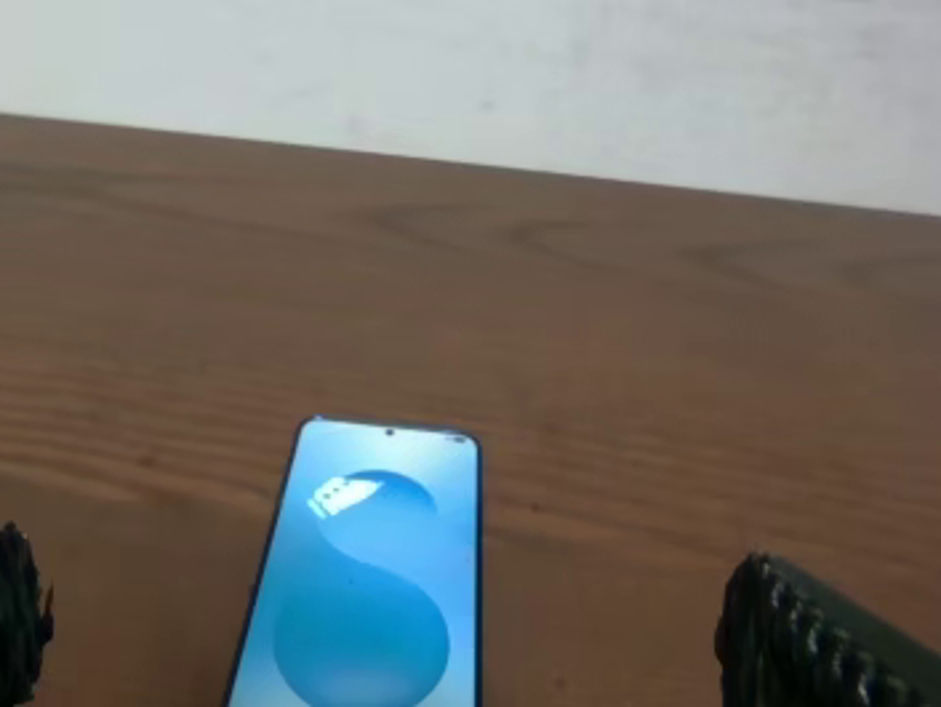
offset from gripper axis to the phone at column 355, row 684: 0.7cm to the left; 14.4cm down
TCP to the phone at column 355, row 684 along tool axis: 10.9cm
